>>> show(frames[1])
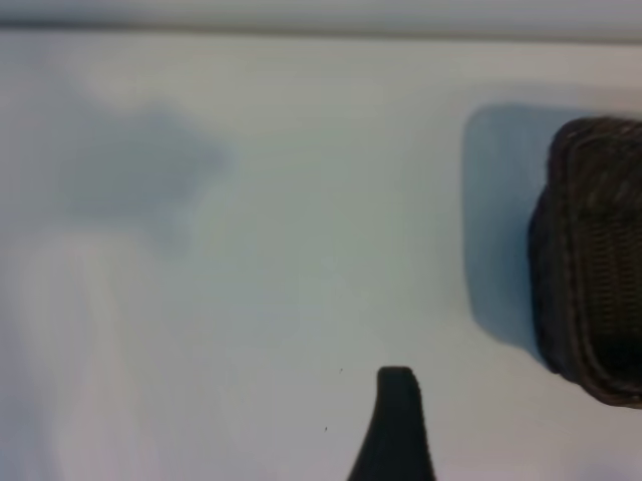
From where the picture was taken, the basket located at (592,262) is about 45.4 centimeters away.
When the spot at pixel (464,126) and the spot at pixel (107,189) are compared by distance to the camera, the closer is the spot at pixel (107,189).
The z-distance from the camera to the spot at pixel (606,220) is 46.3 centimeters.
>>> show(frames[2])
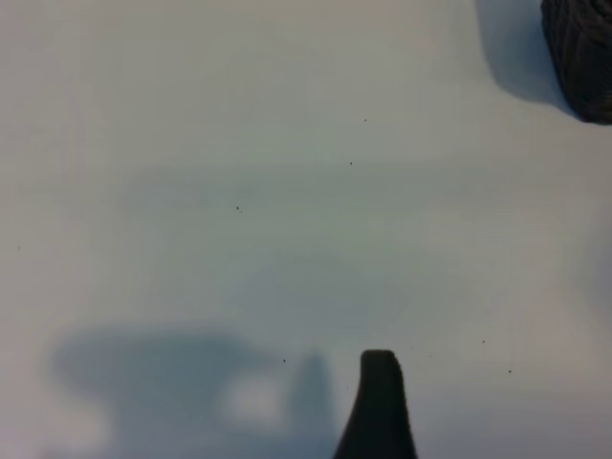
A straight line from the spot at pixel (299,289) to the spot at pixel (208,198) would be 9.2 centimeters long.
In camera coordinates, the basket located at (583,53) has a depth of 35.7 centimeters.
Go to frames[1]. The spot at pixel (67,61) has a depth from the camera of 39.4 centimeters.
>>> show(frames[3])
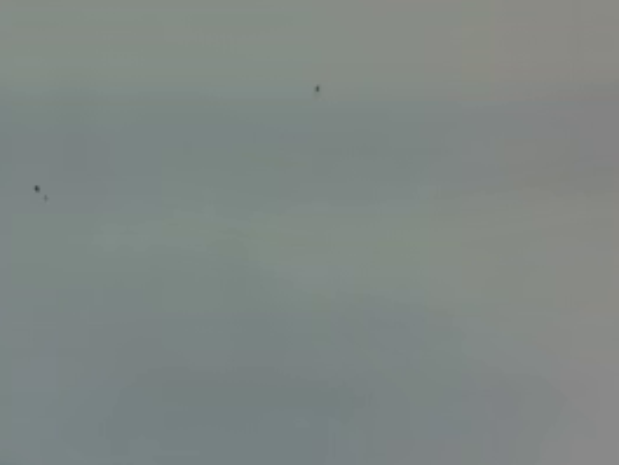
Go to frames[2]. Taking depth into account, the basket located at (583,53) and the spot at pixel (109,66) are 36.1 centimeters apart.
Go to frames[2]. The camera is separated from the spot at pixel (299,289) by 31.3 centimeters.
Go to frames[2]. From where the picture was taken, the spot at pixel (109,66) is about 40.2 centimeters away.
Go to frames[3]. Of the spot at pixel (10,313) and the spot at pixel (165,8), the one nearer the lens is the spot at pixel (10,313).
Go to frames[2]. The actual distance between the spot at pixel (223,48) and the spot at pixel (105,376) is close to 27.1 centimeters.
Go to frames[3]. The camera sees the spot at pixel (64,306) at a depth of 31.9 centimeters.
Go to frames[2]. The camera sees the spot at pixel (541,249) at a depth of 33.1 centimeters.
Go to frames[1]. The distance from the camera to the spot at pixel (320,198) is 41.8 centimeters.
